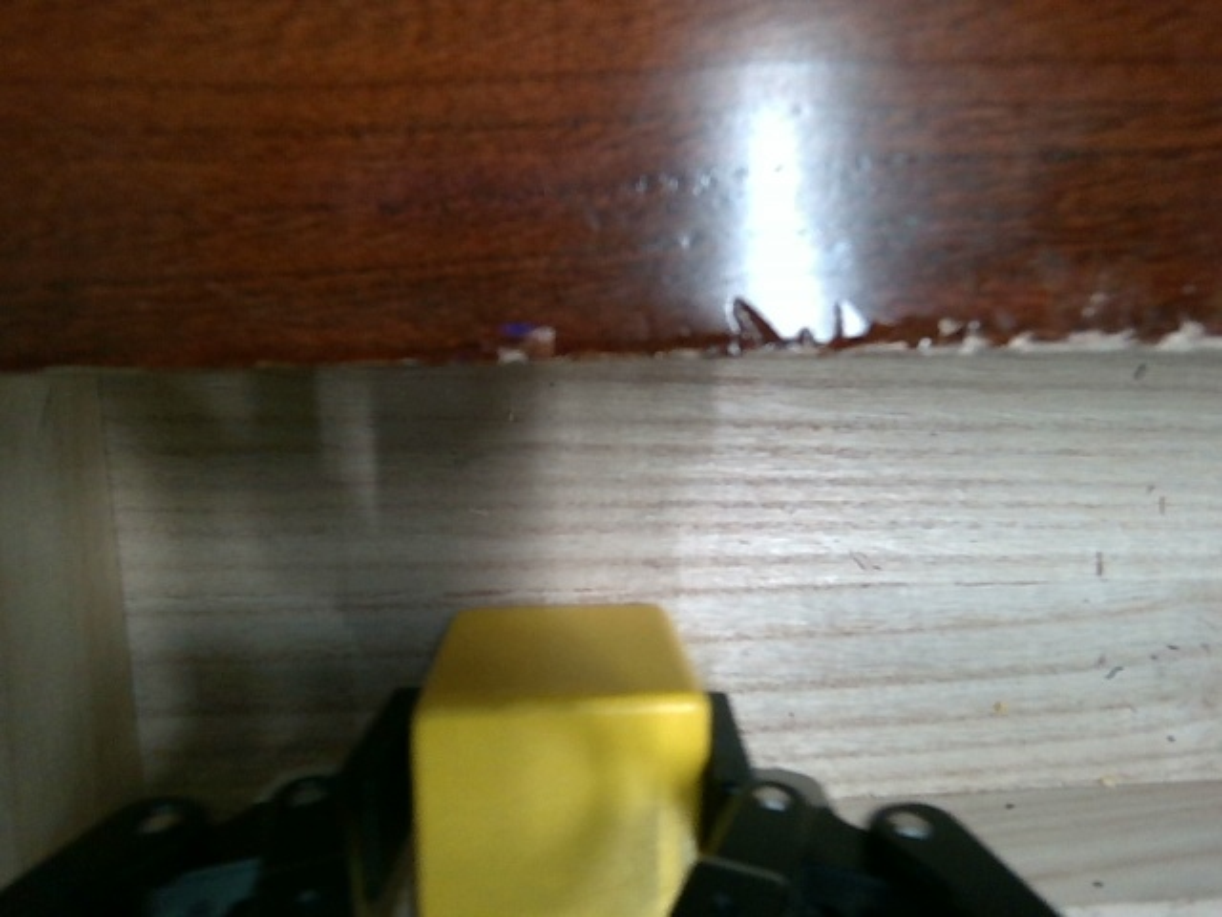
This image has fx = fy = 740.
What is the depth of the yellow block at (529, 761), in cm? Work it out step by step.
Real size ≈ 4.8 cm
Opposite edges: (413, 761), (705, 761)
Apparent size = 705 − 413 = 292 px
Distance from the camera = focal length × real size / apparent size = 740 × 4.8 / 292 = 12.2 cm
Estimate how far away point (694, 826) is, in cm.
12.5
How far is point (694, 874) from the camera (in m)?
0.090
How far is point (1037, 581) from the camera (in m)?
0.175
